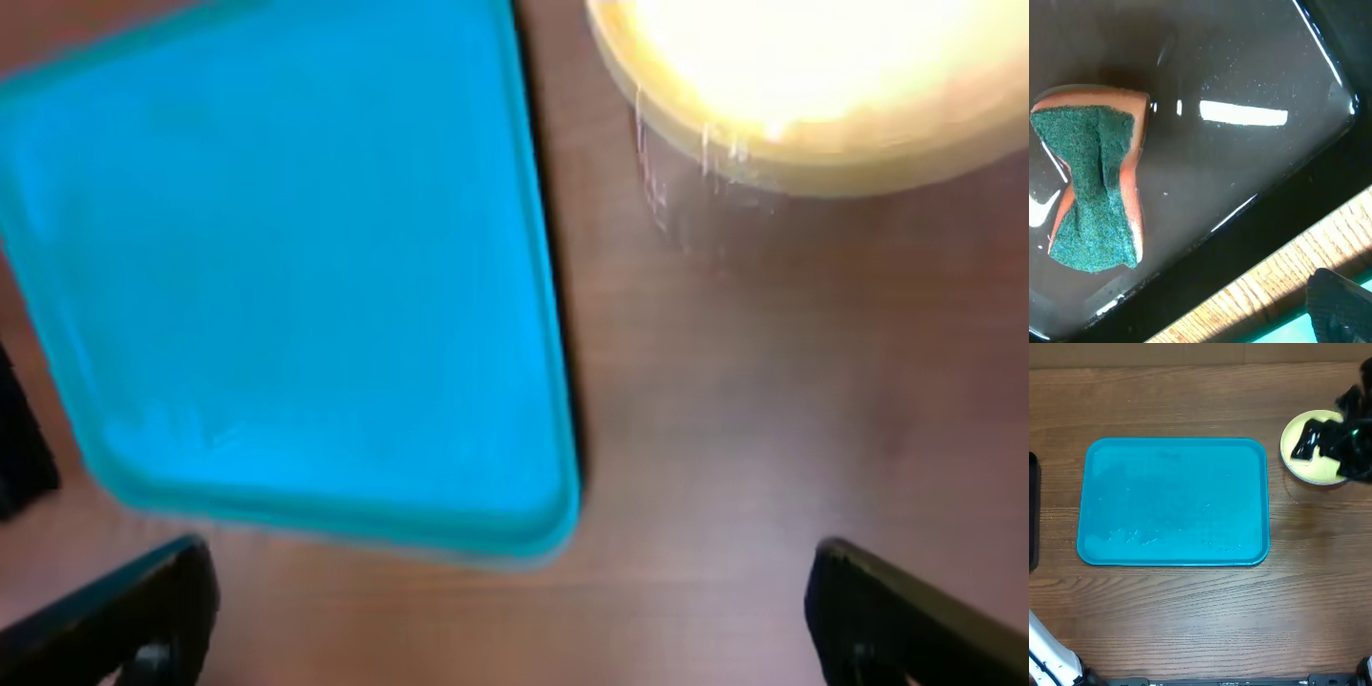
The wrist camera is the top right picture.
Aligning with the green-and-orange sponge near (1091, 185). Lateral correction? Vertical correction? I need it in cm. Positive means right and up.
-3.0, 0.3
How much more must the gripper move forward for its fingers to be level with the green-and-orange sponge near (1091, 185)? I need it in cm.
5.5
